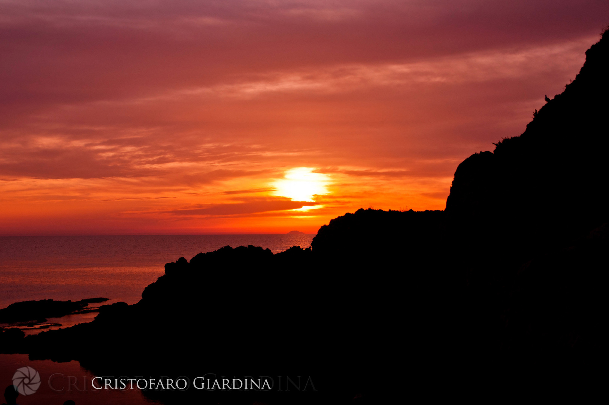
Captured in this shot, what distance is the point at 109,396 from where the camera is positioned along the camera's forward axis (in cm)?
2723

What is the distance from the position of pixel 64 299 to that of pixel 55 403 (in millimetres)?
50819

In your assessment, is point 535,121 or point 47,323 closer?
point 535,121

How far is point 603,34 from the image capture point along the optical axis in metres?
20.1

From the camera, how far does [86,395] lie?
27375 mm

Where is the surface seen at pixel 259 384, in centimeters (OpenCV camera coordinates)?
(-273, 1113, 2678)

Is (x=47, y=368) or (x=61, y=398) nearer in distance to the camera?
(x=61, y=398)

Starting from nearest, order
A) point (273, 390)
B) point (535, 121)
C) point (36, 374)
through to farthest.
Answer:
1. point (535, 121)
2. point (273, 390)
3. point (36, 374)

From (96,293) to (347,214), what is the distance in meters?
63.1

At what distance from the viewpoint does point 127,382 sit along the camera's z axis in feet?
97.3

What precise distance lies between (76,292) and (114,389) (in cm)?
5659

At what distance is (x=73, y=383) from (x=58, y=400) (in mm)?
3005

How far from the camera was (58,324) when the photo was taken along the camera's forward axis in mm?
49062

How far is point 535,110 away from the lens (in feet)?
70.9

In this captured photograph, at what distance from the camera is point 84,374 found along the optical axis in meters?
31.5

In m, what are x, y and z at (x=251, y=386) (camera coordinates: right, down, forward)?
(-3.24, 11.25, 26.78)

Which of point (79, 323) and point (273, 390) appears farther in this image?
point (79, 323)

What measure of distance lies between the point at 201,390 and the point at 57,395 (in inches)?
365

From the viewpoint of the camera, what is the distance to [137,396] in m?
27.0

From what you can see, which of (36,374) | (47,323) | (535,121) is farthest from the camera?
(47,323)

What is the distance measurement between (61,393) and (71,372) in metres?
4.24

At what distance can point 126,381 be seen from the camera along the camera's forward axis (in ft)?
98.1

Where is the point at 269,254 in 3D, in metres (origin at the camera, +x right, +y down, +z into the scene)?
(-2.69, 4.06, 34.06)
